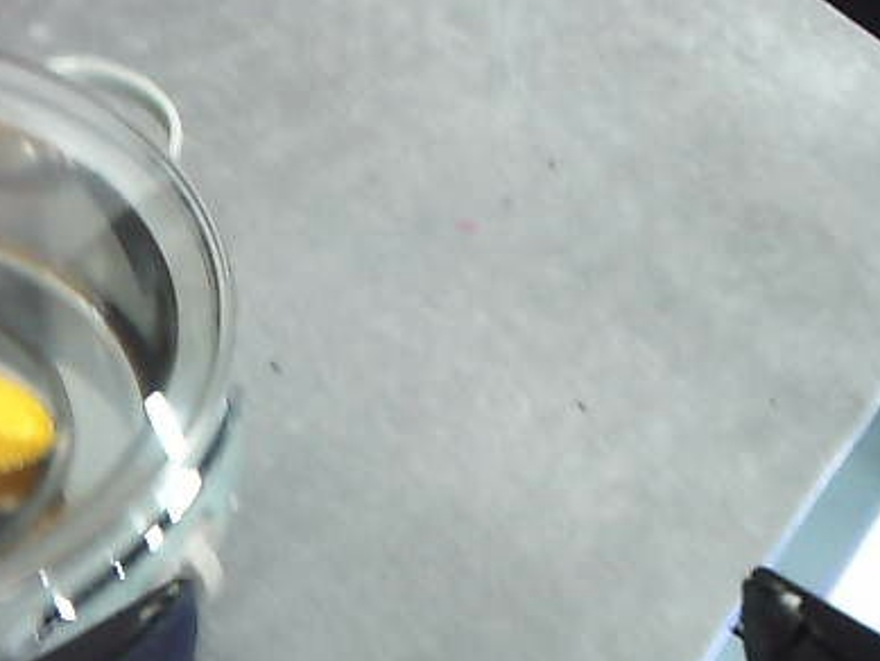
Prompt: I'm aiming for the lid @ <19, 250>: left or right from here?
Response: Left

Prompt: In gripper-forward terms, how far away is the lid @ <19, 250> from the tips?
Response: 309 millimeters

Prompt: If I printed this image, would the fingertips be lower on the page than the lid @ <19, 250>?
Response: Yes

